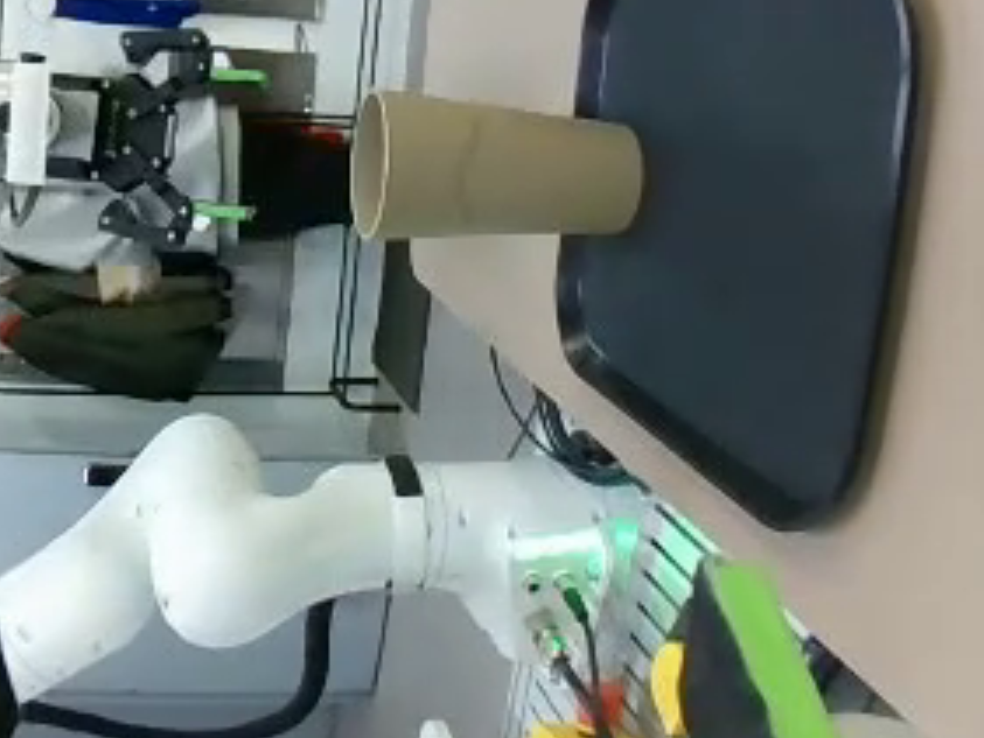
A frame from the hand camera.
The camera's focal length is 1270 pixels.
Q: I'd like the real length of the tan cup @ (x=435, y=166), please. Give it in cm. Round it.
A: 17
Q: What would you say the width of the tan cup @ (x=435, y=166) is? Give it in cm. Round it.
A: 7
Q: Work out how far the tan cup @ (x=435, y=166) is from the camera's viewpoint. Give it in cm. Round it.
A: 68
